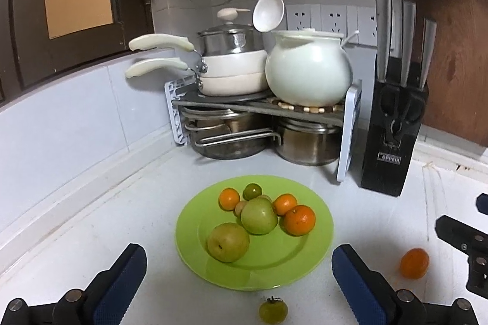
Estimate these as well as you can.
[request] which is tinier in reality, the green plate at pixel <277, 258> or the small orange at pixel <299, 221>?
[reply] small orange
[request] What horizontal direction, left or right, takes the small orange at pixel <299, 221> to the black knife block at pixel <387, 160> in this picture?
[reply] right
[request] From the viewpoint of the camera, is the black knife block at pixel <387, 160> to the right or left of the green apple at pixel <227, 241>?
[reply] right
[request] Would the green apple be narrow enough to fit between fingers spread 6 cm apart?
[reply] Yes.
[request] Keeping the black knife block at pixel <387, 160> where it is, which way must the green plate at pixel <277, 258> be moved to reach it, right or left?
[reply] right
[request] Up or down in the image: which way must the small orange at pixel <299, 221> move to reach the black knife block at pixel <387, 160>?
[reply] up
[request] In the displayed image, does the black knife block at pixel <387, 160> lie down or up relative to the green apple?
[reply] up
